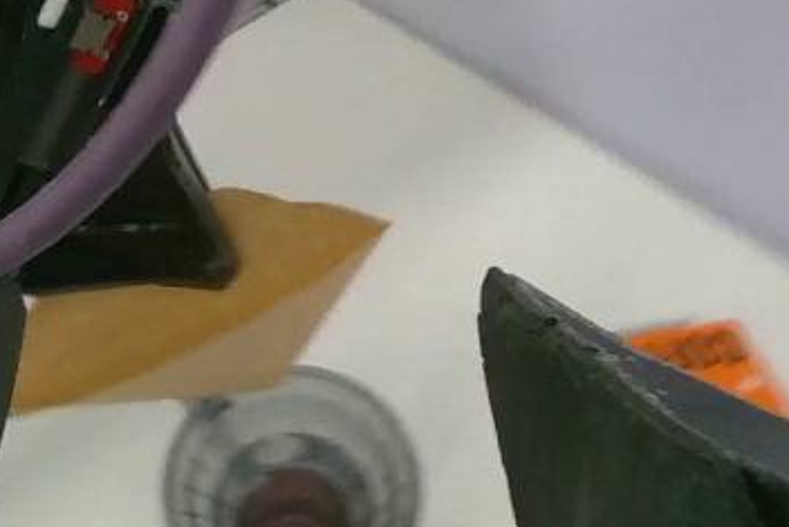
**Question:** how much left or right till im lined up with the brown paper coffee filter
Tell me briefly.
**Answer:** Roughly 35 millimeters left for the brown paper coffee filter.

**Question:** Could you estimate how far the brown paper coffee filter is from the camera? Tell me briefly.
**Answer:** Roughly 264 millimeters from the viewpoint.

